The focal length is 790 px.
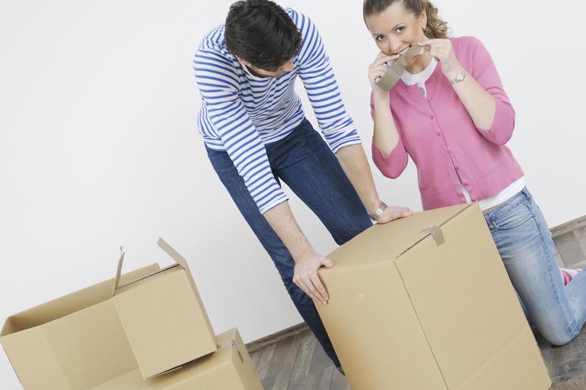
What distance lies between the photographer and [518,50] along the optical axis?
2783mm

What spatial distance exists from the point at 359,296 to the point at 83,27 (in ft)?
5.62

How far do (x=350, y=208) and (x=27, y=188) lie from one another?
1434 mm

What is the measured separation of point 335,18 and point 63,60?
3.28 ft

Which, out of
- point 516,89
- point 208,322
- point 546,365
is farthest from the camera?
point 516,89

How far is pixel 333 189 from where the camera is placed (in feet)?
6.93

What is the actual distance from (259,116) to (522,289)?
2.69ft

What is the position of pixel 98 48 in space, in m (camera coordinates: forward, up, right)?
(2.89, 0.53, -0.70)

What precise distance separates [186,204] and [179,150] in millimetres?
207

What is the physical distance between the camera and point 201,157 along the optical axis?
291 centimetres

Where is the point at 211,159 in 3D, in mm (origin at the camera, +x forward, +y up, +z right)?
(2127, 95, -218)

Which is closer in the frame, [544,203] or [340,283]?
[340,283]

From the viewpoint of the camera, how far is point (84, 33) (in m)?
2.88

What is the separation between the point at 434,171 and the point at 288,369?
104 centimetres

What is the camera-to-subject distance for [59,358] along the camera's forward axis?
1.98 meters

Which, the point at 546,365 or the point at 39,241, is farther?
the point at 39,241

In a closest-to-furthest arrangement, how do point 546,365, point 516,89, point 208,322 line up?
point 208,322 → point 546,365 → point 516,89

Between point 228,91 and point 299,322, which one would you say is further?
point 299,322

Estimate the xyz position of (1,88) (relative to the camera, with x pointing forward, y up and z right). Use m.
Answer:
(2.93, 0.39, -1.05)

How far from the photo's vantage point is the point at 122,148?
295 cm

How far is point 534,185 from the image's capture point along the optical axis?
2909 mm

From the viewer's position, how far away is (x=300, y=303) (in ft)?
6.87

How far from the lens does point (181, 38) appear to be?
112 inches
